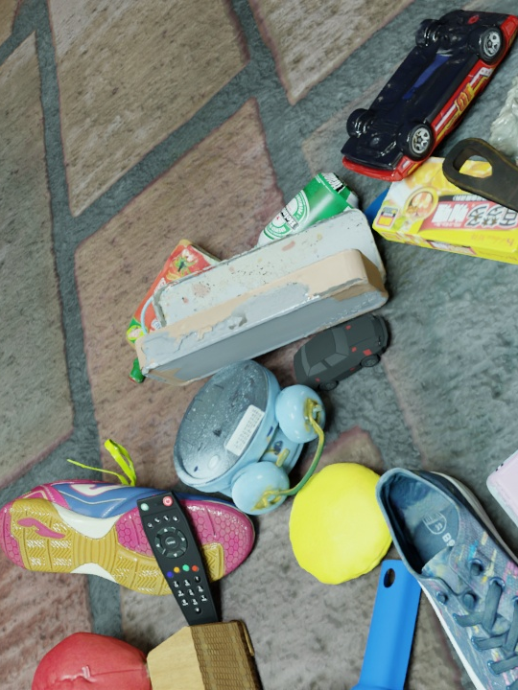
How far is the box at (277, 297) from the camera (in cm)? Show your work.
Opposite edges: (137, 351), (380, 254)
True size ≈ 22.4 cm
Apparent size = √((380 − 137)² + (351 − 254)²) = 262 px
Focal length ≈ 880 px
Distance from the camera = focal length × true size / apparent size = 880 × 22.4 / 262 = 75.2 cm
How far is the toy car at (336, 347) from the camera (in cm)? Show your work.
Opposite edges: (295, 377), (388, 325)
True size ≈ 9.0 cm
Apparent size = √((388 − 295)² + (377 − 325)²) = 107 px
Distance from the camera = focal length × true size / apparent size = 880 × 9.0 / 107 = 74.0 cm
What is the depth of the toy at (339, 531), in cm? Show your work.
Opposite edges: (339, 462), (339, 584)
True size ≈ 9.3 cm
Apparent size = 584 − 462 = 122 px
Distance from the camera = focal length × true size / apparent size = 880 × 9.3 / 122 = 67.1 cm
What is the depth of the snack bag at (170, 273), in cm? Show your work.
Opposite edges: (207, 251), (129, 375)
True size ≈ 15.1 cm
Apparent size = √((207 − 129)² + (375 − 251)²) = 146 px
Distance from the camera = focal length × true size / apparent size = 880 × 15.1 / 146 = 91.0 cm
